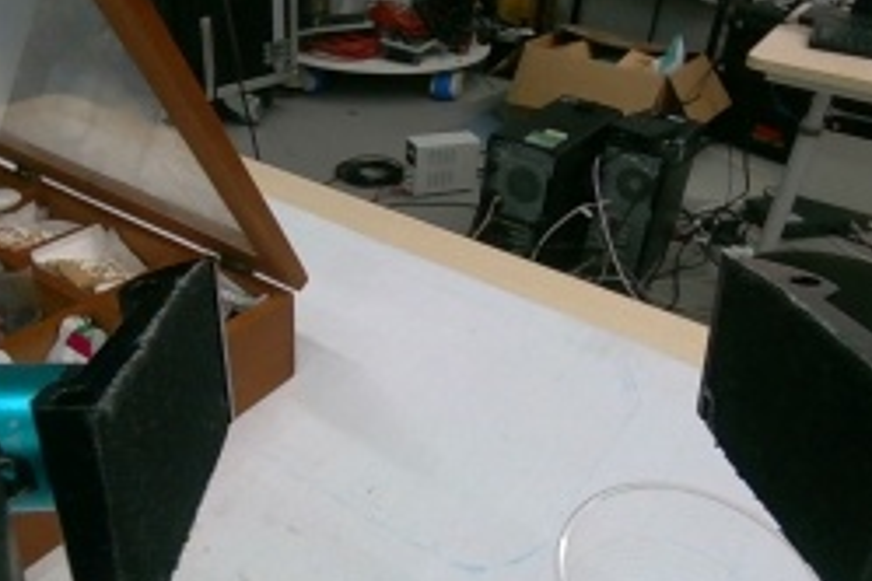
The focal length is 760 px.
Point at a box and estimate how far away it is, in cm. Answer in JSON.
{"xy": [583, 64], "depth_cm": 245.8}
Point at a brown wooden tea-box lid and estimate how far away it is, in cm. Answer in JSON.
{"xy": [12, 12], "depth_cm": 29.3}
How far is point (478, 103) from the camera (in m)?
2.971
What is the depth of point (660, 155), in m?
1.655
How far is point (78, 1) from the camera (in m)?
0.254
